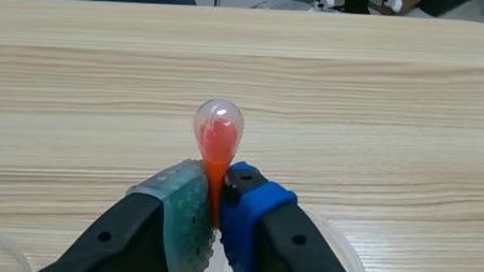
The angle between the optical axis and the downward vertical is 46 deg.
